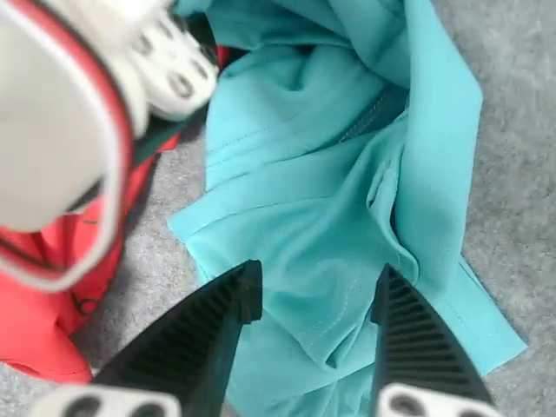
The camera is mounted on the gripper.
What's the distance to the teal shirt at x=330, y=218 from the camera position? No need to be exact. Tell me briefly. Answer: Estimated at 0.17 meters.
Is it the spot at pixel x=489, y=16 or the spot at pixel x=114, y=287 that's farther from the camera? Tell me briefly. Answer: Probably the spot at pixel x=114, y=287.
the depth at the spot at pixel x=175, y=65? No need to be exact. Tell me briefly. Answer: Close to 0.08 meters.
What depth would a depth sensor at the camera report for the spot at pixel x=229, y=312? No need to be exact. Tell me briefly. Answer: About 0.11 meters.
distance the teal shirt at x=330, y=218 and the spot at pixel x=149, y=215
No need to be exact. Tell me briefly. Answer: Close to 0.10 meters.
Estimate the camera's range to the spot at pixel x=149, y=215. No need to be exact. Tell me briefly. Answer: 0.22 meters, roughly.
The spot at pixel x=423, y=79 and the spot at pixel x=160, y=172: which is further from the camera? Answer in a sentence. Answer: The spot at pixel x=160, y=172 is the farther one.
